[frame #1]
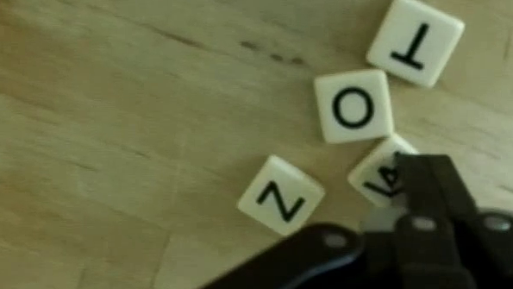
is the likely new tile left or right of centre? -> right
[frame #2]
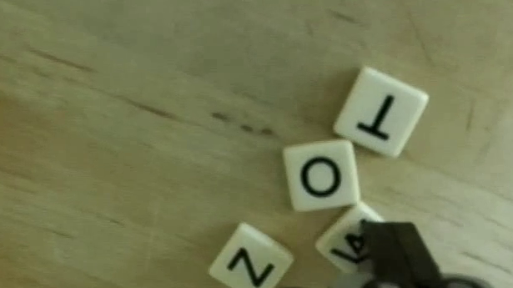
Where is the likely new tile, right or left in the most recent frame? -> right
